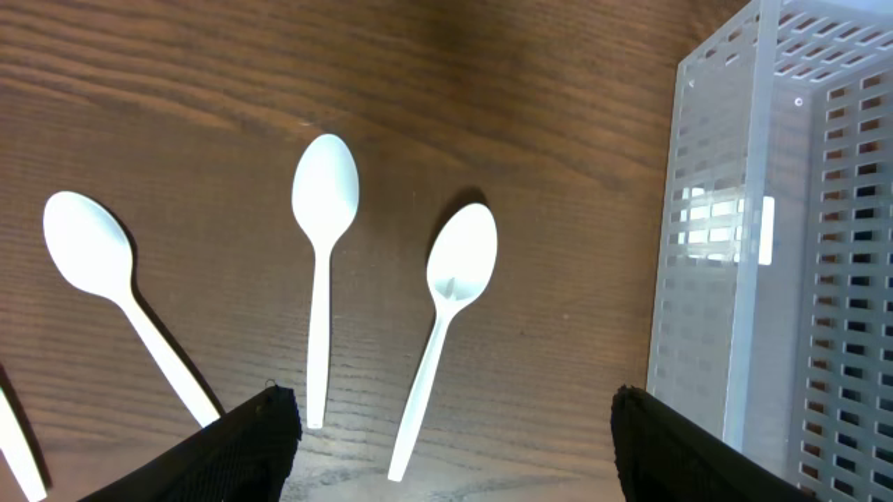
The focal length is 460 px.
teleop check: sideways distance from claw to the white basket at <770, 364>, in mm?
216 to the right
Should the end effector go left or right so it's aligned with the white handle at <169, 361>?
left
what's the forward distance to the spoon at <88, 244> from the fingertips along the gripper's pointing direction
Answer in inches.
5.9
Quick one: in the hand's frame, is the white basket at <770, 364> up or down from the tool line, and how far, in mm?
128 down
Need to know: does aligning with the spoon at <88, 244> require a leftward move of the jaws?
Yes
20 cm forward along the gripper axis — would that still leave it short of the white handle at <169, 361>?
No
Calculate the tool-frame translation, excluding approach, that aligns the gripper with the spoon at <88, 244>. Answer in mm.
197 to the left / 32 down
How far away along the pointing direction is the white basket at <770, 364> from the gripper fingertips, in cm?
16.7
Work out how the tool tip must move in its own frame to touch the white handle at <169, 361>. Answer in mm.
155 to the left / 93 down / 127 forward
